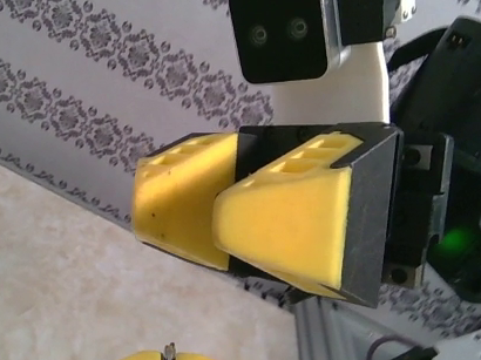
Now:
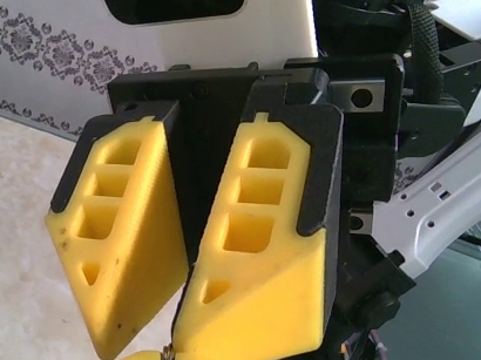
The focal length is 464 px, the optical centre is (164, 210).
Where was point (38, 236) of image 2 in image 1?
[92, 320]
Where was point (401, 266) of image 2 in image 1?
out of view
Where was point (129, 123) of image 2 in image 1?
moved
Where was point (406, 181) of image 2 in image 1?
[473, 318]
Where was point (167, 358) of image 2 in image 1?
on the gripper
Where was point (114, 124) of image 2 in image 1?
moved
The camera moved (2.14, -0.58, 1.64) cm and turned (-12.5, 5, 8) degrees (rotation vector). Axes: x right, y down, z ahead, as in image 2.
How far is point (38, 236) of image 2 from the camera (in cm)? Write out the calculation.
In image 1: (92, 320)
Lens distortion: small
Corrected for the turn = (92, 320) rotated by (12.5, -5, -8) degrees = (62, 230)
Shift in x = 62 − 38 = 24 px
Pixels from centre = 62 − 164 = -102 px
Depth = (focal length × move right − pixels from centre × move ahead) / shift = (464 × 2.14 − (-102) × 1.64) / 24 = (992.96 − (-167.28)) / 24 = 1160.24 / 24 = 48.3 cm
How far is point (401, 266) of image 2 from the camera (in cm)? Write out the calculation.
In image 1: out of view, so can't triangulate
Depth by eye ≈ 39.5 cm
